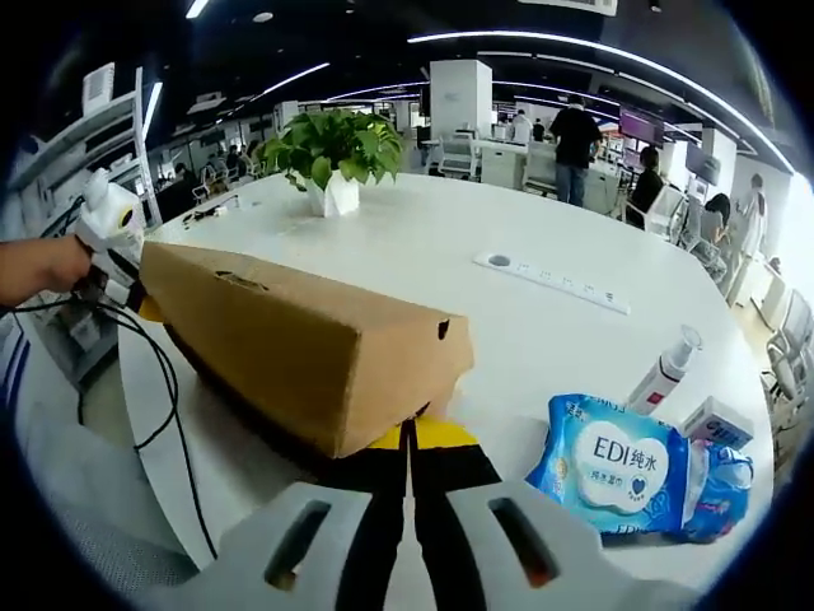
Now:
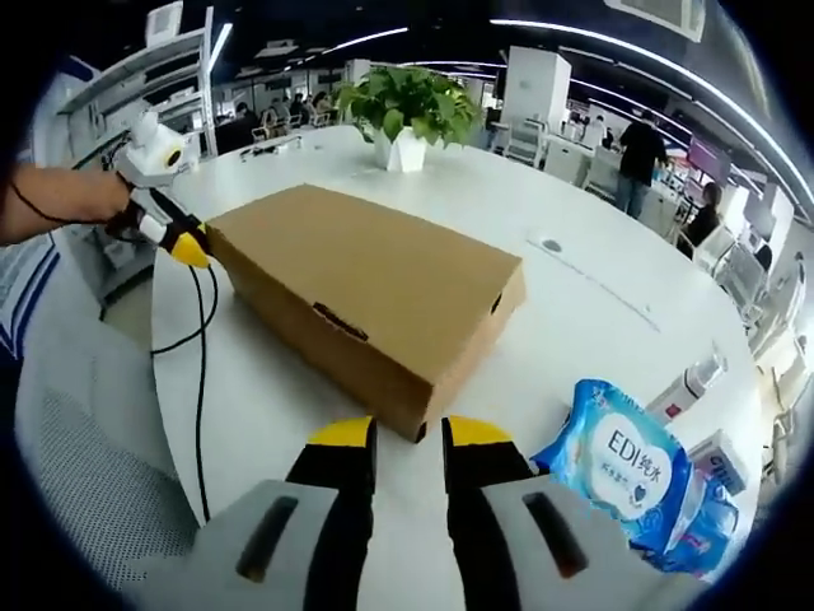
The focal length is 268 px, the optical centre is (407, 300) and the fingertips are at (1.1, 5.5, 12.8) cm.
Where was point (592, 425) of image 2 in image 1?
[572, 439]
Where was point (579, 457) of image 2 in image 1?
[566, 473]
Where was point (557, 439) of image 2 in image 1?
[540, 463]
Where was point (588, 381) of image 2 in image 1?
[560, 397]
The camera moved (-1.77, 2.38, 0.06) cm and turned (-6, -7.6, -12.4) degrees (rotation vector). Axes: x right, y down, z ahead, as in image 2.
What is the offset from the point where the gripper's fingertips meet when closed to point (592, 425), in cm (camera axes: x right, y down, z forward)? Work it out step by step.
Same point in image 1: (572, 439)
Lens distortion: too large to triangulate
Estimated depth ≈ 15.4 cm
Right of the camera ≈ 14.2 cm
Down from the camera ≈ 9.6 cm
Offset = (right, down, depth) - fingertips = (14.2, 9.6, 15.4) - (1.1, 5.5, 12.8) = (13.1, 4.1, 2.6) cm
Would the fingertips close on that exact spot? no
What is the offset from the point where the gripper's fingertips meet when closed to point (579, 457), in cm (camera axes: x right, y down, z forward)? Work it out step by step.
Same point in image 1: (566, 473)
Lens distortion: too large to triangulate
Estimated depth ≈ 13.9 cm
Right of the camera ≈ 12.3 cm
Down from the camera ≈ 11.3 cm
Offset = (right, down, depth) - fingertips = (12.3, 11.3, 13.9) - (1.1, 5.5, 12.8) = (11.2, 5.8, 1.1) cm
Would the fingertips close on that exact spot? no
